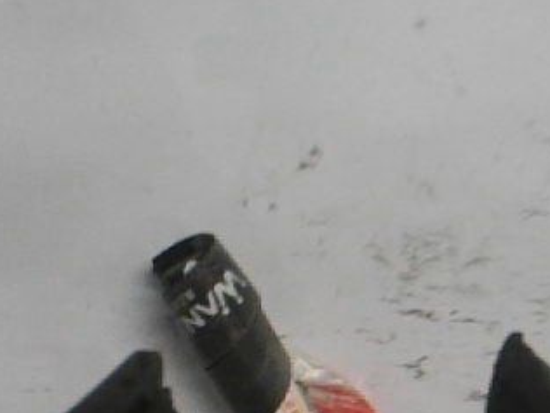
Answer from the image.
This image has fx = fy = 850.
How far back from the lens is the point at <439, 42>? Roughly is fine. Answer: Looking through the camera, the point at <439, 42> is about 0.20m away.
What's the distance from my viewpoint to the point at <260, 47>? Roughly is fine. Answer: The point at <260, 47> has a depth from the camera of 0.20m.
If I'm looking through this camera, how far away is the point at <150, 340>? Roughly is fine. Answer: The camera depth at the point at <150, 340> is 0.24m.
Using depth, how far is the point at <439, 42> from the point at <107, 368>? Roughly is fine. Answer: distance from the point at <439, 42> to the point at <107, 368> is roughly 0.13m
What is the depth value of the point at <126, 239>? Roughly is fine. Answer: Relative to the camera, the point at <126, 239> sits at a depth of 0.23m.
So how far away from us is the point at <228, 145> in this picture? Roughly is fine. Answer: Seen from the camera, the point at <228, 145> lies at a depth of 0.21m.
